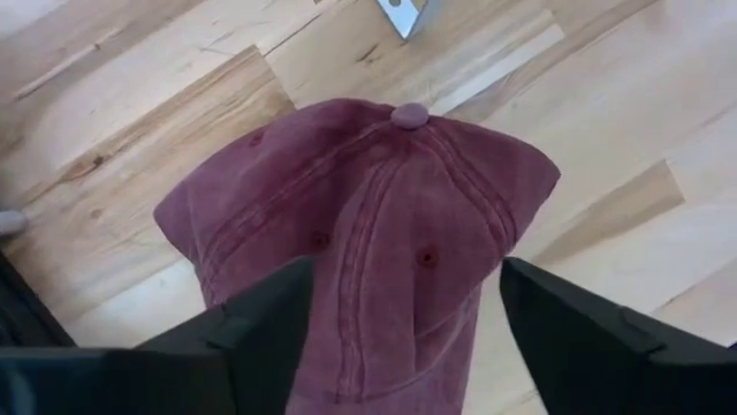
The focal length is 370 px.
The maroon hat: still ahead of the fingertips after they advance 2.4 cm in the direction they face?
yes
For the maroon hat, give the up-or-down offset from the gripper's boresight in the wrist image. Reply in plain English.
Moving 1 cm up aligns it.
